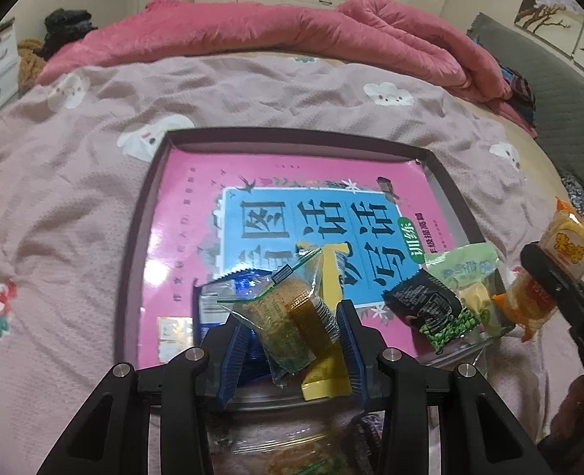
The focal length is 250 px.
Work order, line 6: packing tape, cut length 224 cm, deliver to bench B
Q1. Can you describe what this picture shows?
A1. A dark-rimmed tray holding several shiny snack-like packets sits on a pale patterned cloth with a lacy edge, with more packets around it and a black gripper in the foreground.

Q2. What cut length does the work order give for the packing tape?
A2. The packing tape's cut length is 224 cm.

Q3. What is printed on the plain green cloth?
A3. The cloth isn't plain green; it's pale with a pattern.

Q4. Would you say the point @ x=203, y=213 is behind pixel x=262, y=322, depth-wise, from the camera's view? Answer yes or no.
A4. Yes.

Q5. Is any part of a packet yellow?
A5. Yes, one has a yellow part.

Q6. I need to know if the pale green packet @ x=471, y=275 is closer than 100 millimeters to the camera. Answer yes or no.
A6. No.

